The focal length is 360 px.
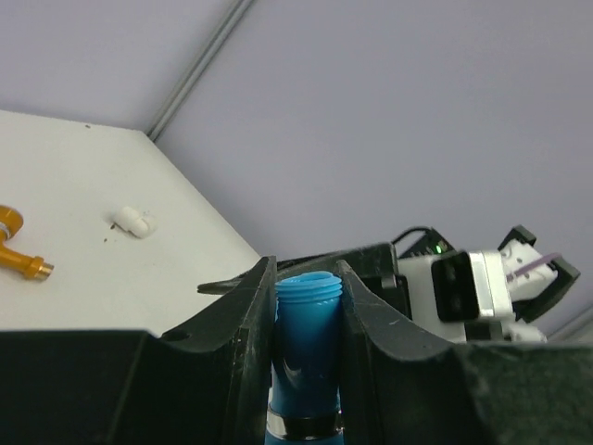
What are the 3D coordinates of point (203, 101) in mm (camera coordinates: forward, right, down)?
(933, -253, -314)

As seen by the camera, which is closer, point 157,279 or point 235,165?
point 157,279

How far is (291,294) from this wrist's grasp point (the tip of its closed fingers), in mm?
44

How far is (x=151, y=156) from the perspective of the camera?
87.0cm

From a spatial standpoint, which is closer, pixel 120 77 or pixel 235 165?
pixel 120 77

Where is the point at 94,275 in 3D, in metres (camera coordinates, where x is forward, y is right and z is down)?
(0.494, -0.284, 0.072)

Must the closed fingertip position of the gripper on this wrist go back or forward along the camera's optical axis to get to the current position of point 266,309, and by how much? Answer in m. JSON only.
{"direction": "back", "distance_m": 0.045}

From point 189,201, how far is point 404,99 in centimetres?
53.5

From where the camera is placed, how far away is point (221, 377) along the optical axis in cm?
5.6

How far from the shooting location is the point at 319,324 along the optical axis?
0.347 ft

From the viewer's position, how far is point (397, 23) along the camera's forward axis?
0.772 meters

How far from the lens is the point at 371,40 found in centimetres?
79.2

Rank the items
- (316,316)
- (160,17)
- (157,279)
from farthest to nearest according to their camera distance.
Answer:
(160,17)
(157,279)
(316,316)

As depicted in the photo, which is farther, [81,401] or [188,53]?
[188,53]

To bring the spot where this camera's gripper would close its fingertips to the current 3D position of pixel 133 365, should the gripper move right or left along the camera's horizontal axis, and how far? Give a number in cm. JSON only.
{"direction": "left", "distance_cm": 1.7}

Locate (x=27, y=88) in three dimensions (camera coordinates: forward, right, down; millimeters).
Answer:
(631, -483, -237)

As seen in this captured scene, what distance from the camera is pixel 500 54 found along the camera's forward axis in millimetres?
722

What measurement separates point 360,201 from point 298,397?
76.1 centimetres

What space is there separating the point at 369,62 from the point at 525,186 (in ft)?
1.394

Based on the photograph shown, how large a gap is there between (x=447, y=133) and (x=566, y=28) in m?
0.280

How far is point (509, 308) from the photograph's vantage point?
0.206 metres

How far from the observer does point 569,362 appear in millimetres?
32

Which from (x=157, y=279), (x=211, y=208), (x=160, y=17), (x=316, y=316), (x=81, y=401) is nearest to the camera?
(x=81, y=401)

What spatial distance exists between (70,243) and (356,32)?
2.298ft

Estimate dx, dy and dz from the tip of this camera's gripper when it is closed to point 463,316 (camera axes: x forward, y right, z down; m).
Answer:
(0.069, 0.097, 0.037)

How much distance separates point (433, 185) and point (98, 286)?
66.4 centimetres

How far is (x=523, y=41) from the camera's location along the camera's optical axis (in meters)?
0.708
